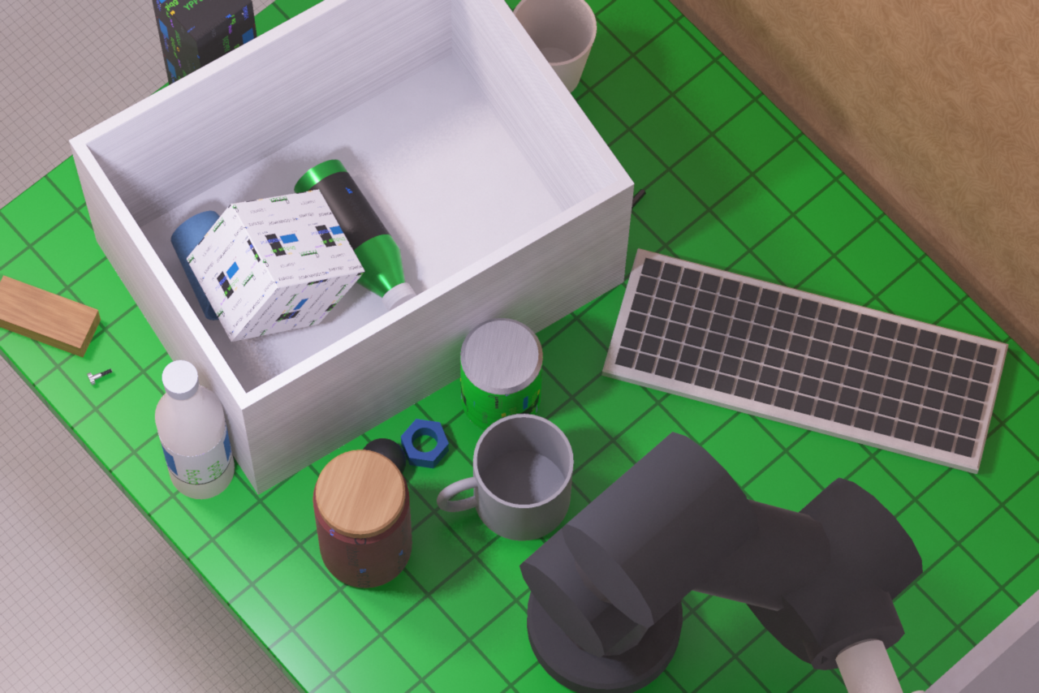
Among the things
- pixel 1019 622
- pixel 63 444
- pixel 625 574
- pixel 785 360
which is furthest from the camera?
pixel 63 444

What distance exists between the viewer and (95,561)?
3.647 metres

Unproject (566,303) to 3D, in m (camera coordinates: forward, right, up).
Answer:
(2.945, 0.043, 0.040)

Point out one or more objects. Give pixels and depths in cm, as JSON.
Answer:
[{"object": "keyboard", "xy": [806, 360], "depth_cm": 294.6}, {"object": "mug", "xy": [518, 478], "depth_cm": 290.9}]

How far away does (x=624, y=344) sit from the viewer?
2946mm

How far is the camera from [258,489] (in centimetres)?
289.3

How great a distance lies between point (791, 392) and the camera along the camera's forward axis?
2934 mm

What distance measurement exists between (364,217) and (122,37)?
3.420 feet

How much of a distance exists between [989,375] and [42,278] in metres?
0.891

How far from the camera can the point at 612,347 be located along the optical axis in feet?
9.672

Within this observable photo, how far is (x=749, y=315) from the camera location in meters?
2.959

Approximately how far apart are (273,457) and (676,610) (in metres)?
0.386

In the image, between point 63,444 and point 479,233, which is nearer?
point 479,233

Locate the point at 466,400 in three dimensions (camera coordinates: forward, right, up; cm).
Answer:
(289.5, -4.9, -4.9)

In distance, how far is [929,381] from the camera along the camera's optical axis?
2.936 m

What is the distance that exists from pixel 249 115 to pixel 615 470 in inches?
18.57

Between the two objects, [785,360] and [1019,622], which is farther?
[785,360]

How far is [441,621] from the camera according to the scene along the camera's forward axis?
286.1cm
